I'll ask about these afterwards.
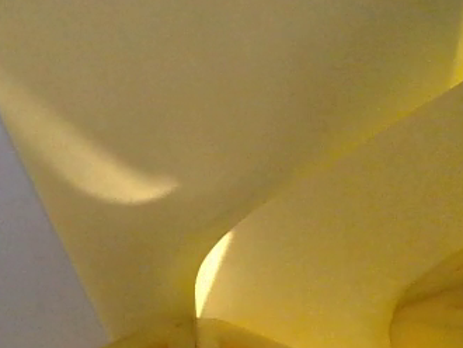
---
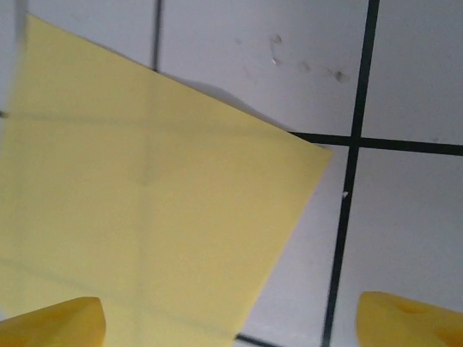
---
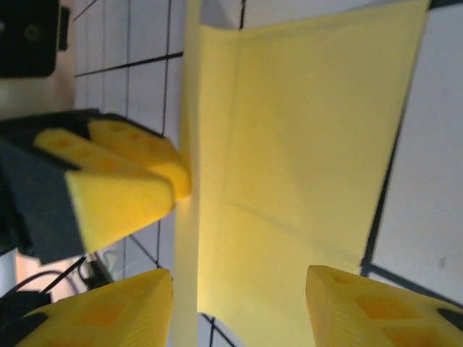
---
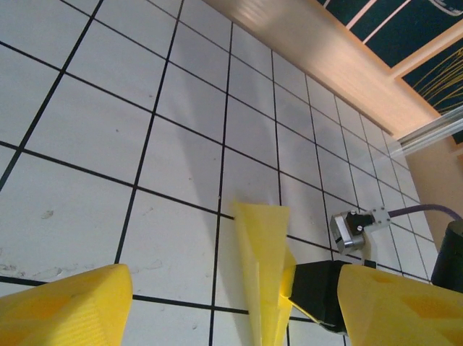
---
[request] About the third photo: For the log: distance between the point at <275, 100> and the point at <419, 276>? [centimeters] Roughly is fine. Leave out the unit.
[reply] 10
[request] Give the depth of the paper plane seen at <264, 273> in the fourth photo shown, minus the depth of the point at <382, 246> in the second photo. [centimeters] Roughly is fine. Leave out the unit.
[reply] 15
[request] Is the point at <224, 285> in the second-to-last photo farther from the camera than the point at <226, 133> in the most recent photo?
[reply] No
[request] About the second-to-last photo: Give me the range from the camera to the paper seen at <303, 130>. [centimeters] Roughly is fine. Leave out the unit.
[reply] 14
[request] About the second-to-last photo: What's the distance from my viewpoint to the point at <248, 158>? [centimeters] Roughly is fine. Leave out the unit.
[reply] 17
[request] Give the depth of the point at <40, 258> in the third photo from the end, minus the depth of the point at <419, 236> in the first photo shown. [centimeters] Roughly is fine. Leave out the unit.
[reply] 11
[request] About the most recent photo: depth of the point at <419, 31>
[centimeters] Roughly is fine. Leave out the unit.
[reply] 58
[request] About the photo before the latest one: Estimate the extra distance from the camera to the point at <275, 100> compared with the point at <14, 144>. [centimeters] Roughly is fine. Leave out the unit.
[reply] 5
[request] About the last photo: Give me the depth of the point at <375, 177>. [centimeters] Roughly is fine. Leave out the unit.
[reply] 62
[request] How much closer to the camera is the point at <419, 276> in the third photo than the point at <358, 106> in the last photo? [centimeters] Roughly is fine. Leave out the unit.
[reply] 64
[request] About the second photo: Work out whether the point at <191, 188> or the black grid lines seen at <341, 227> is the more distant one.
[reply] point at <191, 188>
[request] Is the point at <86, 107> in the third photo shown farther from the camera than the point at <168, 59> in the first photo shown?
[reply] Yes
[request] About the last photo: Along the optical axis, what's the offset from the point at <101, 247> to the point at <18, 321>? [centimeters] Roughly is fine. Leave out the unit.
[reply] -18
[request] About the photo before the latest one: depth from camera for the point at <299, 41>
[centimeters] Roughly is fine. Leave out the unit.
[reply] 14
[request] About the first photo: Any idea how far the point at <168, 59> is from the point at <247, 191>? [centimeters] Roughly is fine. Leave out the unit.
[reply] 3
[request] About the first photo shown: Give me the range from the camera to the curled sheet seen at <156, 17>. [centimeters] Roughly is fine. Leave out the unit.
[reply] 9
